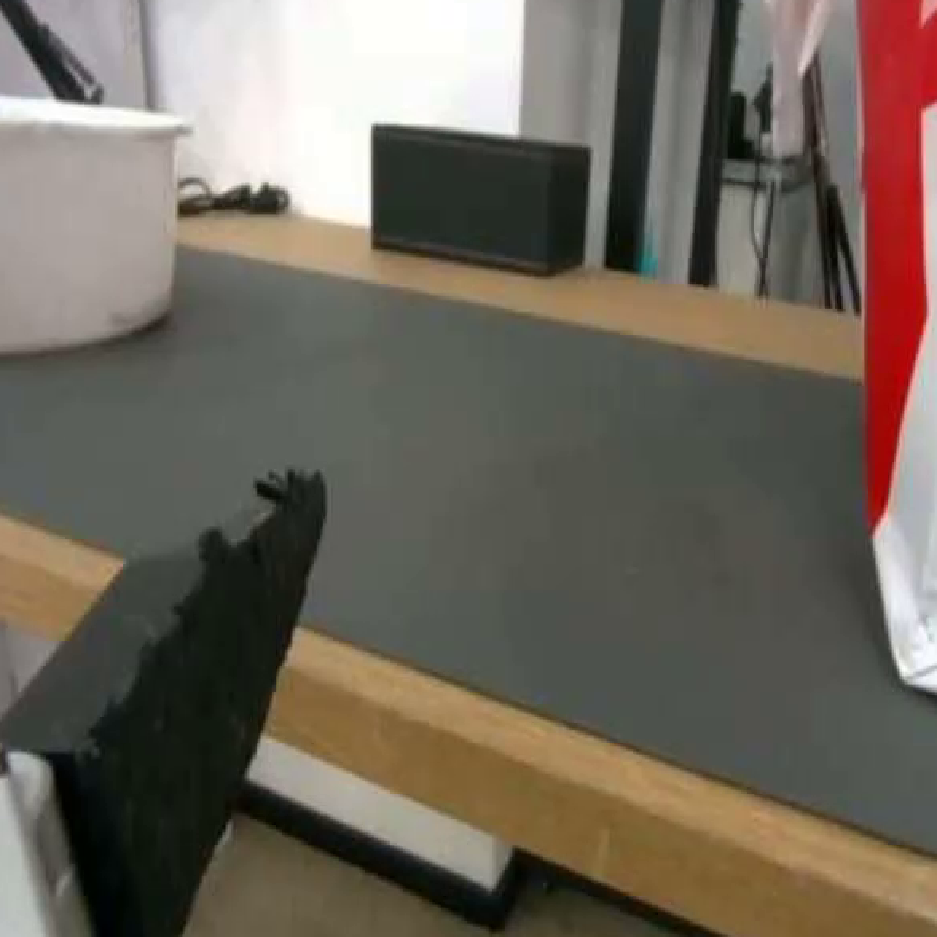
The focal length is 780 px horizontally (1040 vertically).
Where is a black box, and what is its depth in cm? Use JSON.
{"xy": [483, 199], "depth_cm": 77.8}
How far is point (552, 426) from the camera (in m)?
0.446
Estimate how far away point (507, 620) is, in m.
0.286
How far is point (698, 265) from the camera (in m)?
1.476
